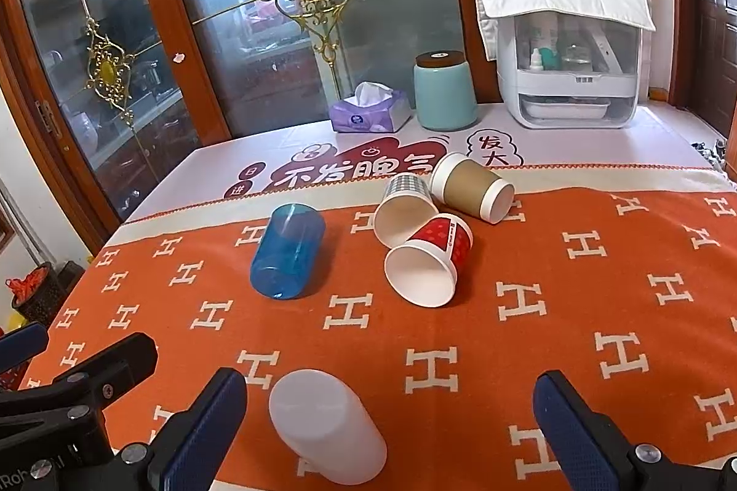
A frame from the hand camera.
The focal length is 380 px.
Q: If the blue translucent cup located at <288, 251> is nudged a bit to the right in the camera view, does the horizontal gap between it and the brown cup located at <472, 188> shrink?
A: yes
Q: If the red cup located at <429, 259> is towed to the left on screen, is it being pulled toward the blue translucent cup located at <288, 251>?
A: yes
